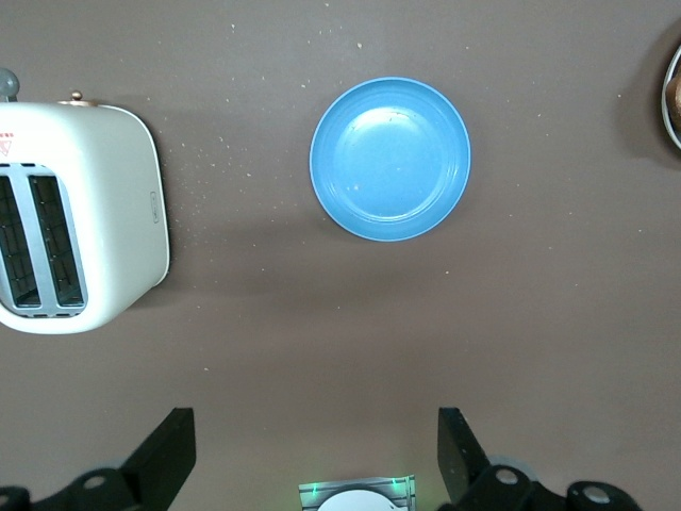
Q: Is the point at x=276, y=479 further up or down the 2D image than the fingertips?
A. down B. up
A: A
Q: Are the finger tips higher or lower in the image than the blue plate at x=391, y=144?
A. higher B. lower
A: B
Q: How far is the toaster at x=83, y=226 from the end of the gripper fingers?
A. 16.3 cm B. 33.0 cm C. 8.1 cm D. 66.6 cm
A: B
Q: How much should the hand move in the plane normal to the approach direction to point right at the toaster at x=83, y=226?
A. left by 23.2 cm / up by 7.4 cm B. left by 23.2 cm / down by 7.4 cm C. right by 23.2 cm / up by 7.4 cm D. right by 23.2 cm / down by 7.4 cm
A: A
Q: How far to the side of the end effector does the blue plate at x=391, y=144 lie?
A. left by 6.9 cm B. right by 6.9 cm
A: B
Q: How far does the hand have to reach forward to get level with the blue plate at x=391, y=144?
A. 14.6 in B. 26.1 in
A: A
